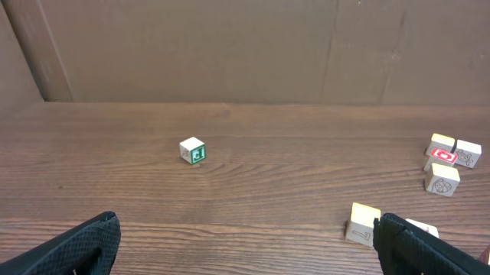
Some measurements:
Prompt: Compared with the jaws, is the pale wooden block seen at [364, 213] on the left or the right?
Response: right

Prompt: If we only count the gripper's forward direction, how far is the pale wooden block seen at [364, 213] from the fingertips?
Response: 14.0 cm

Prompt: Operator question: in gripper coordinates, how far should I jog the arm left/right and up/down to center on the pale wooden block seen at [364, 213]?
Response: right: 13.3 cm, down: 12.5 cm

